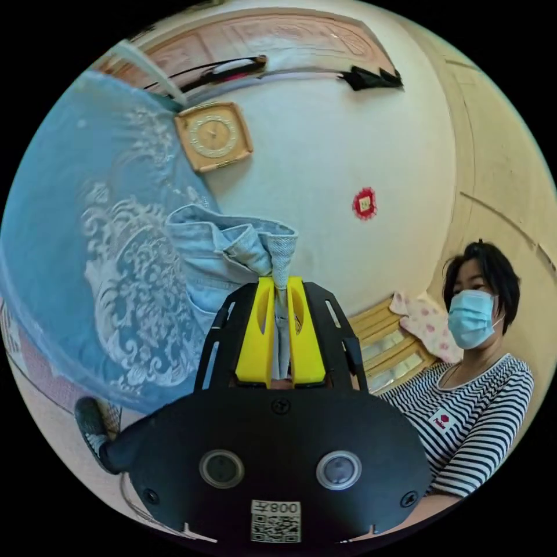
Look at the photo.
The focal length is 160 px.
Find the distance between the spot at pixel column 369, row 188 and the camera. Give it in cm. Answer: 137.0 cm
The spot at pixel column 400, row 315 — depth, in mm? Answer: 2501 mm
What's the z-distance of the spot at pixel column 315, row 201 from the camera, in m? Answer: 1.400 m
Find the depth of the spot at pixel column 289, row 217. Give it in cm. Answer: 145.8 cm
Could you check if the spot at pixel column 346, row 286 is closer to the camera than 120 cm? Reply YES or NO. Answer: NO
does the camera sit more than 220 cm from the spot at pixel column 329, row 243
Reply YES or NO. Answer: NO
